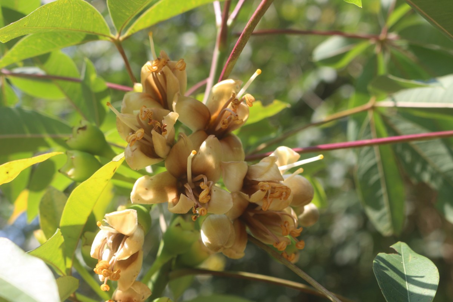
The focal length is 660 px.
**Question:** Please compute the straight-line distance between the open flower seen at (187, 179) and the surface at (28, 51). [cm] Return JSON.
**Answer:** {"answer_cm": 10.3}

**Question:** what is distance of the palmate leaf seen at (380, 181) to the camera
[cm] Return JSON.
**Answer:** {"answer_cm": 44.1}

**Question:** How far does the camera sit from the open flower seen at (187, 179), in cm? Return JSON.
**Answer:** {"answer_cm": 27.5}

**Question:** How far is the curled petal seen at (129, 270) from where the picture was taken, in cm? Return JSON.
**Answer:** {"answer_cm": 26.6}

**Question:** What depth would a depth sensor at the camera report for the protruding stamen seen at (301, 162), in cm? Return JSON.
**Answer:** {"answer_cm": 29.2}

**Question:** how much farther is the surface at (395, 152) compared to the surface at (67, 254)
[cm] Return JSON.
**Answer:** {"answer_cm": 15.2}

